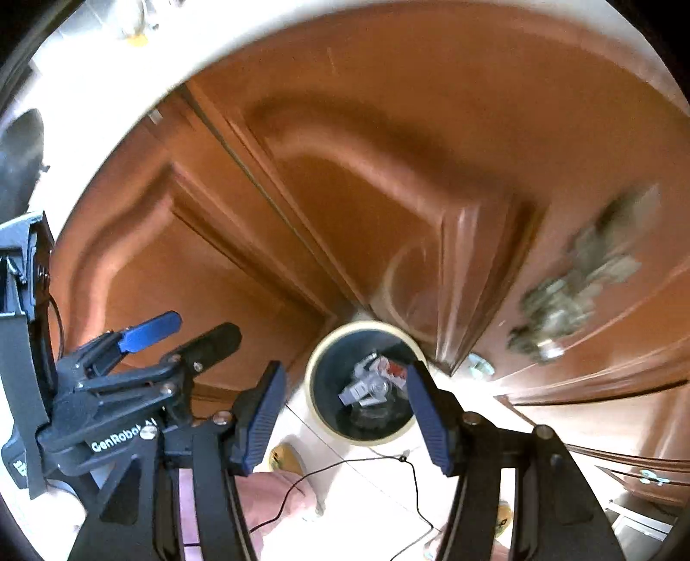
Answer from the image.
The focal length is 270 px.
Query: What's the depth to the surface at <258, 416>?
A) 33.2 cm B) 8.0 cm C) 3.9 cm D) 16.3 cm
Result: B
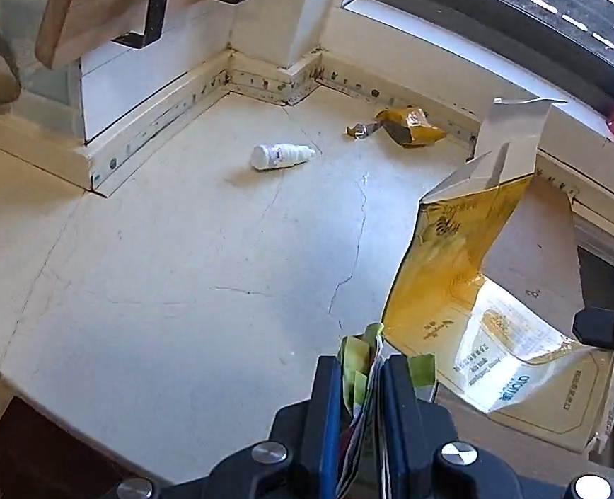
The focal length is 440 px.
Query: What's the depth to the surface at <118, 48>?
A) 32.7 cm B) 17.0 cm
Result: A
